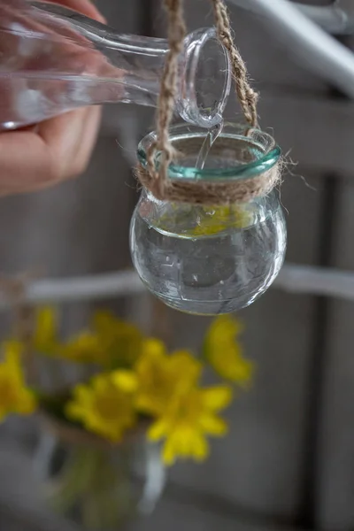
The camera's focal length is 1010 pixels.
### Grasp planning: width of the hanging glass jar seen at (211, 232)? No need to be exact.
7 cm

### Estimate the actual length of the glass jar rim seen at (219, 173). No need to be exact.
5 cm

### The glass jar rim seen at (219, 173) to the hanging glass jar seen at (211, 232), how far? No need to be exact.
3 cm

